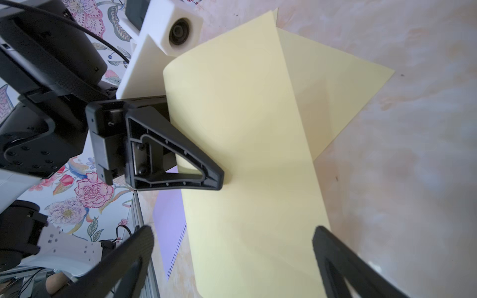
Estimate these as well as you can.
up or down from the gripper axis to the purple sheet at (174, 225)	down
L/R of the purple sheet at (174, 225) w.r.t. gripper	left
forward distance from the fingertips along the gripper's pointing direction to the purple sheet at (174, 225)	0.205 metres
